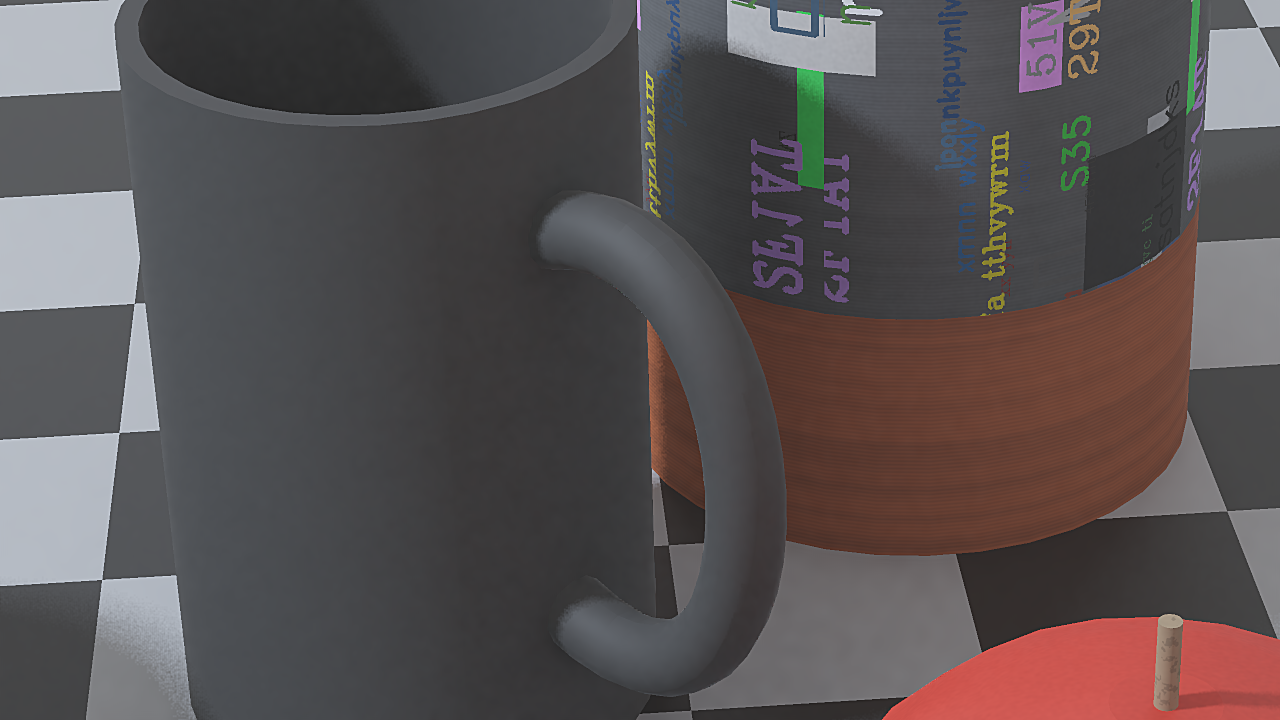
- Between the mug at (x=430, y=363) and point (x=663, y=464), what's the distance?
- About 10.7 cm apart.
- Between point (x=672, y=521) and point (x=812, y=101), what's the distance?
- About 7.7 cm apart.
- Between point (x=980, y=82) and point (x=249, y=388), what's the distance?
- About 11.1 cm apart.
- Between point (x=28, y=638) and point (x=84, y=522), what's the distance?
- About 3.1 cm apart.
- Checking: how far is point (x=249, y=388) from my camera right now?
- I'd say 44.0 cm.
